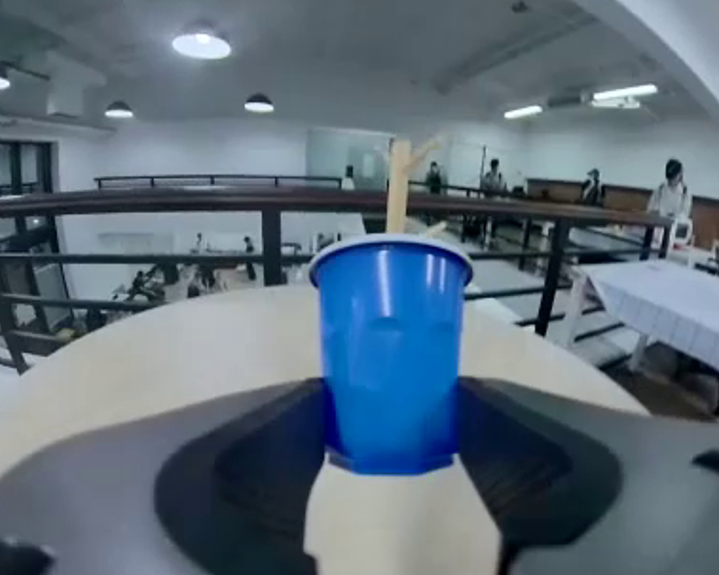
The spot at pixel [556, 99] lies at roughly 397.3 cm from the camera.
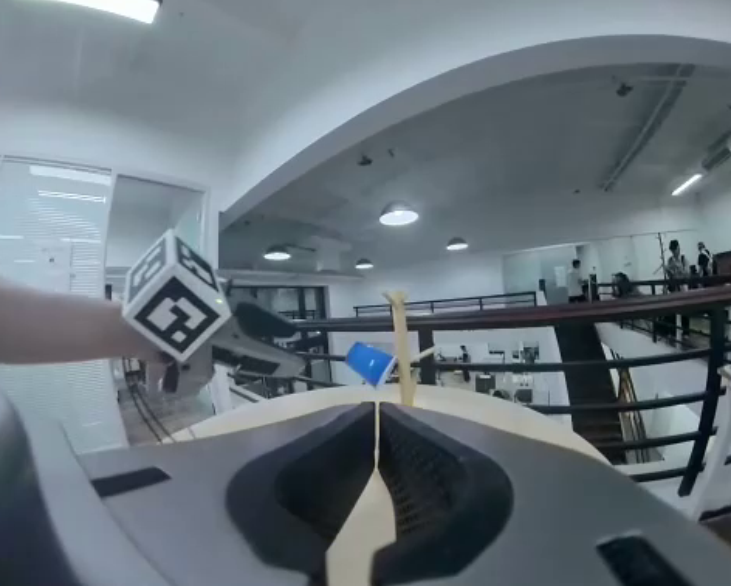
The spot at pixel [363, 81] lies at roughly 110.2 cm from the camera.
